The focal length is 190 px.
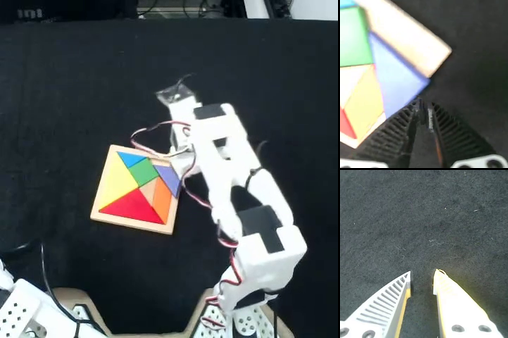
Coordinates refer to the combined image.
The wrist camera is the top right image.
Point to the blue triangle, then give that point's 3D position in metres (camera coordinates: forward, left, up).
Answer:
[393, 76], at (0.133, 0.021, 0.005)

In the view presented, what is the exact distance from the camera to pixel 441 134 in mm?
98

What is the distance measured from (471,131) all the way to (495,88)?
5.4cm

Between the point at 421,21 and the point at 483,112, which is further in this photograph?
the point at 483,112

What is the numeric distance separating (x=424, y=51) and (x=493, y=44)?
1.85 inches

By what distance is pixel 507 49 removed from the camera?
124 millimetres

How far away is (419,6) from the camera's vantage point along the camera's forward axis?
116mm

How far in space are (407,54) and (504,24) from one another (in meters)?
0.067

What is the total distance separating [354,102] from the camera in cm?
14.9

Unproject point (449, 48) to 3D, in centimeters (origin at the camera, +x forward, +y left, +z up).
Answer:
(12.6, -1.7, 2.4)

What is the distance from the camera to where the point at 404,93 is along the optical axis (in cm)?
13.8

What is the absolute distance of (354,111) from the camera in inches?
6.02

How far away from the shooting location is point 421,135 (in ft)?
0.544

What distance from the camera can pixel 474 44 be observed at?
125mm

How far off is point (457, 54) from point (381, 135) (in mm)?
72

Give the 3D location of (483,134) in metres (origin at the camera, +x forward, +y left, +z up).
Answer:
(0.160, -0.051, -0.044)

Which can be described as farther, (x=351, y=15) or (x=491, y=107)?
(x=491, y=107)

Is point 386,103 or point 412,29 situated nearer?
point 412,29
